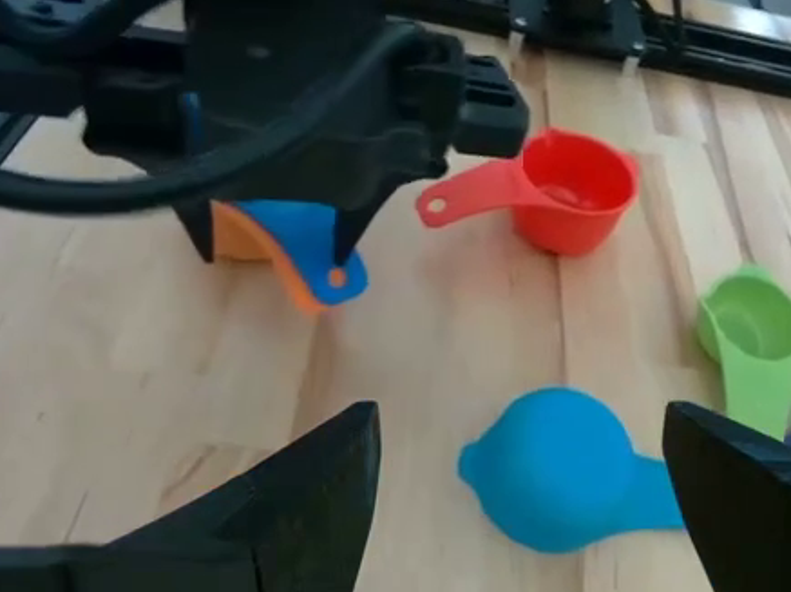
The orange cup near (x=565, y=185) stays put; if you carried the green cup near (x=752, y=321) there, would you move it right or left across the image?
left

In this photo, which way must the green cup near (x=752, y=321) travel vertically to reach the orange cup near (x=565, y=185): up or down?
up

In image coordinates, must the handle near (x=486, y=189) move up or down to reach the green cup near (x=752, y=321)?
down

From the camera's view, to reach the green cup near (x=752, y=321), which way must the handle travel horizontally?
right

